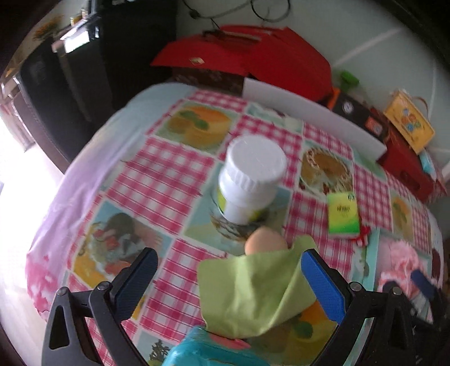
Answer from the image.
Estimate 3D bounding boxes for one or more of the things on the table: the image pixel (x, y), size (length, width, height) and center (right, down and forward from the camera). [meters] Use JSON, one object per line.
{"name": "white plastic bottle", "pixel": [254, 166], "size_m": [0.054, 0.051, 0.098], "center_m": [0.019, 0.007, 0.175]}
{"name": "green yellow small box", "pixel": [343, 216], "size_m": [0.064, 0.045, 0.038], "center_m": [0.163, 0.044, 0.204]}

